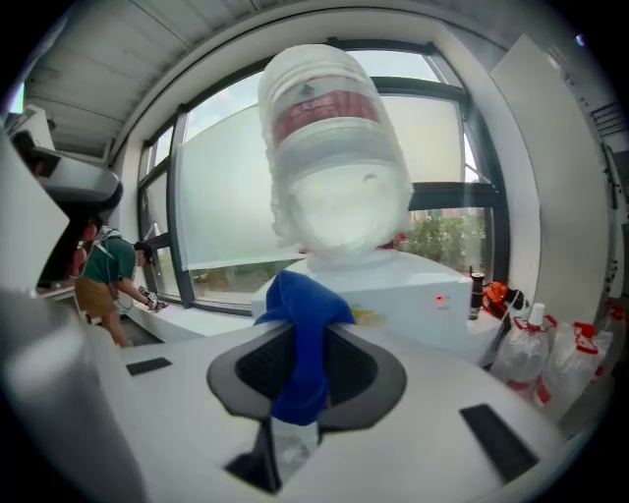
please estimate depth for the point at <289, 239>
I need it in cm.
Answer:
26.3
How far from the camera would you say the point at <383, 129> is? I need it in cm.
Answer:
18.0
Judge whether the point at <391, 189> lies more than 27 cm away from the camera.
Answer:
no
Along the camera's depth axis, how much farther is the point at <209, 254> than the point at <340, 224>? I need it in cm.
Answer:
88.3
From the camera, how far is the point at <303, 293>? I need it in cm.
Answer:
10.2
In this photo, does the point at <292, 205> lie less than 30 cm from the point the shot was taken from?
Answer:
yes
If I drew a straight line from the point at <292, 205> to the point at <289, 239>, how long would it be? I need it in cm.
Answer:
6.5
